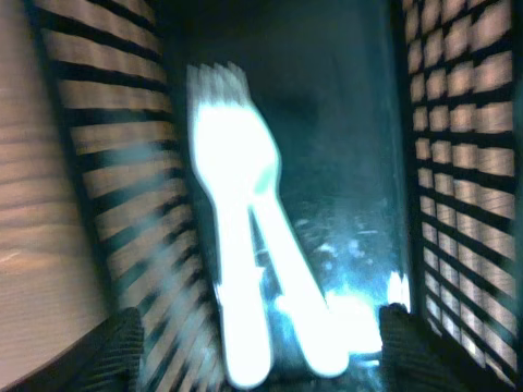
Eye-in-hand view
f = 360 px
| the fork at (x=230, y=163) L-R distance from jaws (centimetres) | 1.9 left |
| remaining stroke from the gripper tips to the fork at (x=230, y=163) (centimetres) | 9.0 |
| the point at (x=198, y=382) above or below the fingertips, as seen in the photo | below |
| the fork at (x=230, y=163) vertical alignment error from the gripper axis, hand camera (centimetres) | 1.1 up |
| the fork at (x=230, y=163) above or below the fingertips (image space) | above |
